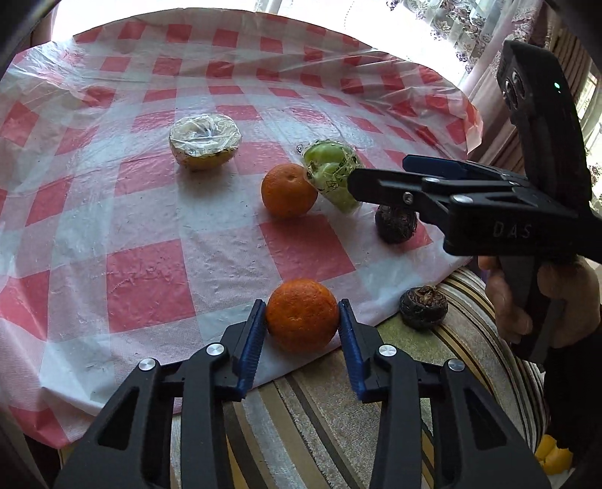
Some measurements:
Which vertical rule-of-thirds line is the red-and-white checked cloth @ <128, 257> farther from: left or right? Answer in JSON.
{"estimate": "right"}
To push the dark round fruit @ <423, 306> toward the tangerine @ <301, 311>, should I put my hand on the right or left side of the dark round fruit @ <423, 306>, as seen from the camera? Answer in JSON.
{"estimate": "right"}
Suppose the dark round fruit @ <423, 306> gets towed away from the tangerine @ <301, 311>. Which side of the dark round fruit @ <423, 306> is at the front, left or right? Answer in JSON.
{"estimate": "right"}
